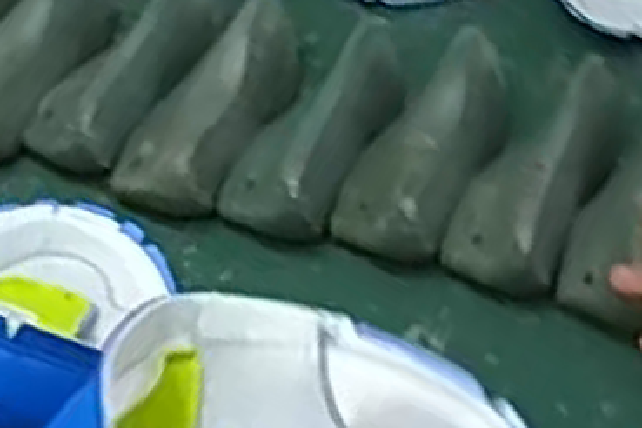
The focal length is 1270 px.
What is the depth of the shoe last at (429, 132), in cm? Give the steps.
Edge pixels: (493, 44), (368, 253)
True span ≈ 16.2 cm
Apparent span = sqrt((493 - 368)^2 + (253 - 44)^2) = 244 px
Depth = focal length * true span / apparent span = 1270 * 16.2 / 244 = 84.3 cm
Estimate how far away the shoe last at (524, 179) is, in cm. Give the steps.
Edge pixels: (601, 56), (485, 287)
True span ≈ 16.6 cm
Apparent span = sqrt((601 - 485)^2 + (287 - 56)^2) = 258 px
Depth = focal length * true span / apparent span = 1270 * 16.6 / 258 = 81.7 cm
